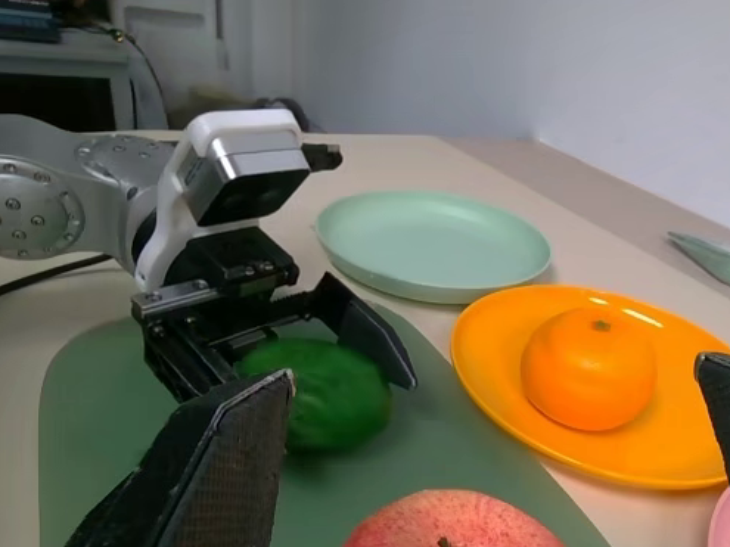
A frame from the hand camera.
The distance from the camera to the orange comes out to 309 millimetres.
The width across the orange works out to 74 millimetres.
